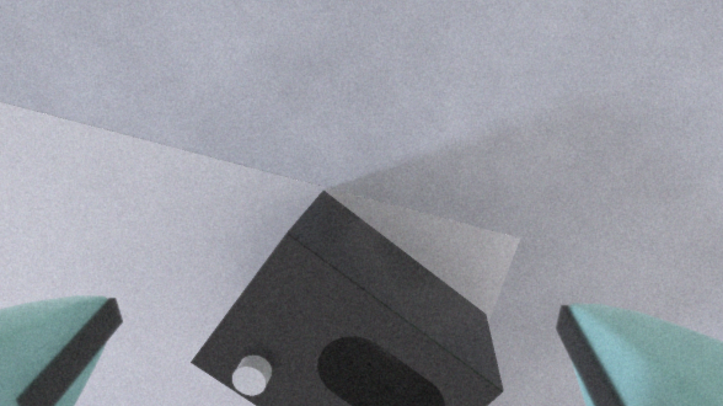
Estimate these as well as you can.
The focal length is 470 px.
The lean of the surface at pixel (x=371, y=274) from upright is 0°.
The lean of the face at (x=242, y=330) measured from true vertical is 90°.
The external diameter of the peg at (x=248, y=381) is 0.014 metres.
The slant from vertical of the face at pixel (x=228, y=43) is 90°.
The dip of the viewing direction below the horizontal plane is 72°.
